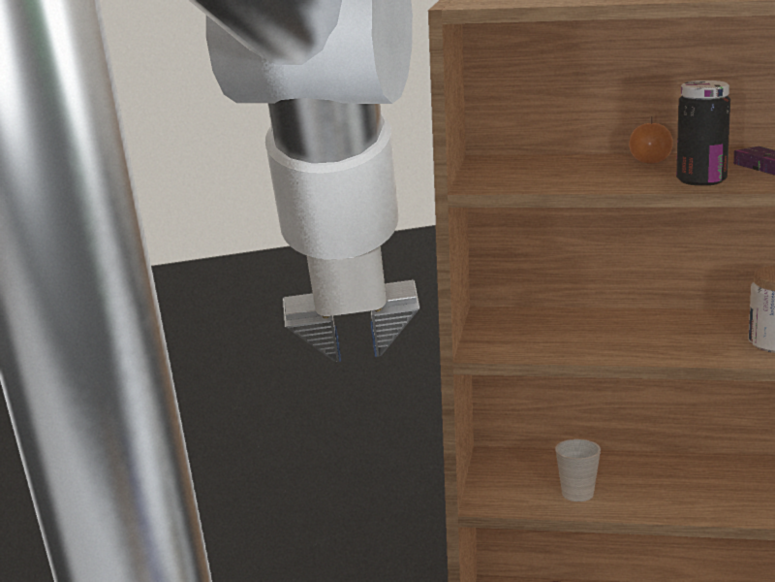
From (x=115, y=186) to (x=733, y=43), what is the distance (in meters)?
1.507

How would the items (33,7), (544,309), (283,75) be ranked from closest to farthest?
(33,7) < (283,75) < (544,309)

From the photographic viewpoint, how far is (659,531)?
1.804m

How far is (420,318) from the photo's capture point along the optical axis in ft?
13.524

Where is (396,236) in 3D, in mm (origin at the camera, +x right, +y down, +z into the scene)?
(37, -222, 5041)

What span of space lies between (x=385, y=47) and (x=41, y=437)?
0.956 feet

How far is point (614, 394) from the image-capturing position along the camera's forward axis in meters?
1.999

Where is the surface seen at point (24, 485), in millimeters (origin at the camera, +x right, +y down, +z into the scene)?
(-911, 488, 3121)

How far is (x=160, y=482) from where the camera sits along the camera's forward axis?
1.622ft

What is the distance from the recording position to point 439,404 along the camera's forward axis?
136.61 inches

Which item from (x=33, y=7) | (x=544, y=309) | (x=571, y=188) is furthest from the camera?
(x=544, y=309)

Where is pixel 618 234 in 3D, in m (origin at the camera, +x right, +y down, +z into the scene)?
(0.355, -0.087, 1.912)

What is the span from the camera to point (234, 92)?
679 millimetres

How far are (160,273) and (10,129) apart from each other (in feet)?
14.355

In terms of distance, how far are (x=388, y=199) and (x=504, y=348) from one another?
3.578ft

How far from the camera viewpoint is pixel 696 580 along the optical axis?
6.843 feet

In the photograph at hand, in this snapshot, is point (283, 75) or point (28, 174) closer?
point (28, 174)

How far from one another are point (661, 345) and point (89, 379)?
142.7cm

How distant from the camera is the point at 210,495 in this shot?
3027mm

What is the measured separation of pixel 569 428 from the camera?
2.032 metres

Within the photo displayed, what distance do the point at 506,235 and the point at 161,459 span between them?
1.484 m

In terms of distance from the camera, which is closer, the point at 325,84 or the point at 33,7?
the point at 33,7

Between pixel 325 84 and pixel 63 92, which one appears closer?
pixel 63 92
